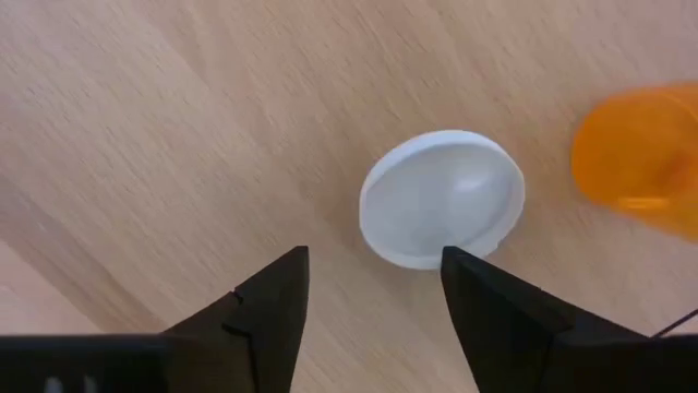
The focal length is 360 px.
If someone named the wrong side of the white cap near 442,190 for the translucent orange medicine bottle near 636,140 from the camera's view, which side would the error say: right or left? left
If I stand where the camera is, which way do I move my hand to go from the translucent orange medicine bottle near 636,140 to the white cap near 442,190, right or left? left
